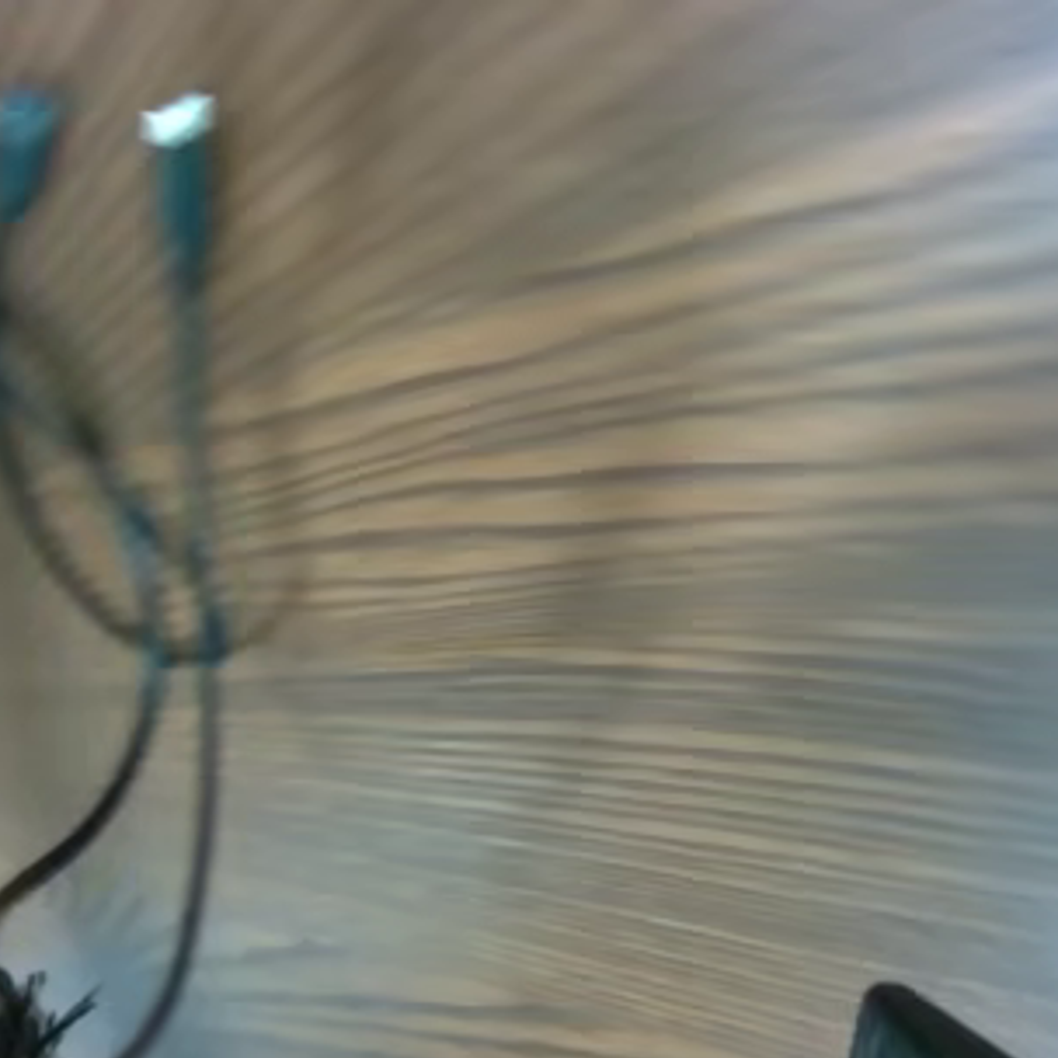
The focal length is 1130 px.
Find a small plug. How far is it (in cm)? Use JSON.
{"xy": [26, 109], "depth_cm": 28.9}
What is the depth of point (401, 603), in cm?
25.8
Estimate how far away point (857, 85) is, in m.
0.147
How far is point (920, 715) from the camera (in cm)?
17.6
